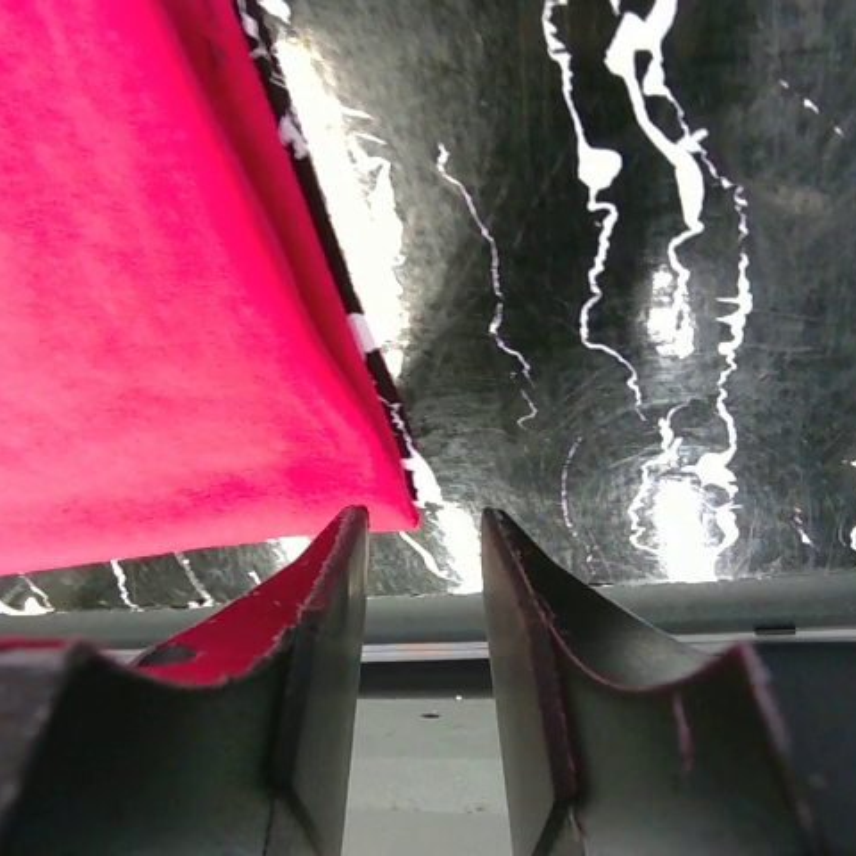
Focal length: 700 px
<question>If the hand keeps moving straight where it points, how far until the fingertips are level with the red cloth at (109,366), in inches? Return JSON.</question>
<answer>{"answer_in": 1.2}</answer>
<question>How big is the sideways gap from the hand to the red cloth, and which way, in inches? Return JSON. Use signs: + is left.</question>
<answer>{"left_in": 2.7}</answer>
